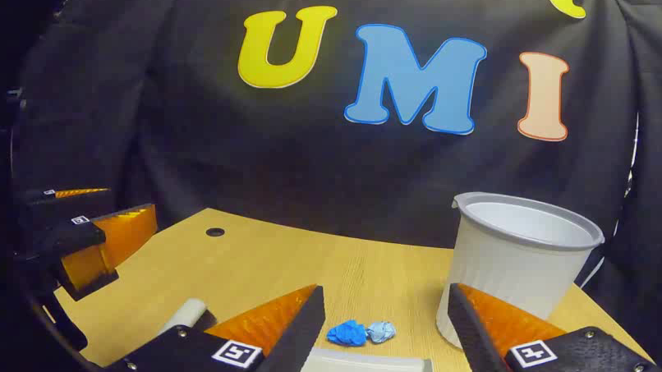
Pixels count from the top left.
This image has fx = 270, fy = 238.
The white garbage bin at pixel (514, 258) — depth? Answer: Around 21.6 centimetres.
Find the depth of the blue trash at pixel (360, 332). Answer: Around 33.5 centimetres.
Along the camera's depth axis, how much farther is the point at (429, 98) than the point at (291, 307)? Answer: Around 45.3 centimetres.
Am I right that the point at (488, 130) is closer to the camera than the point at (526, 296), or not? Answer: No.
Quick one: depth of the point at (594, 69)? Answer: Around 39.9 centimetres.
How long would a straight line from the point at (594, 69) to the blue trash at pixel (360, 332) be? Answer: Around 97.4 centimetres.
